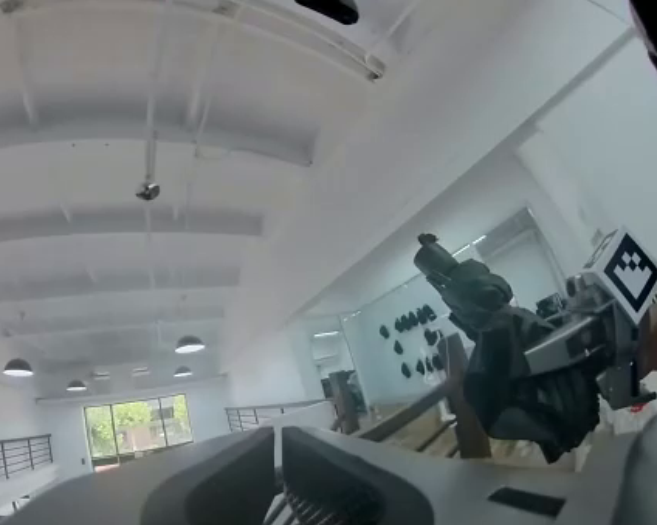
[INFO] viewer distance to the point at (166, 299): 3.9 metres.
[INFO] camera-to-point at (130, 378) distance: 4.2 metres.
[INFO] estimated 3D distance, the point at (166, 299) to the point at (196, 366): 2.5 metres.
[INFO] nearest pick (the point at (98, 312), the point at (196, 366)): The point at (98, 312).
[INFO] camera range to the point at (157, 268): 3.3 metres.
[INFO] nearer to lens (the point at (151, 434) / the point at (234, 124)): The point at (234, 124).
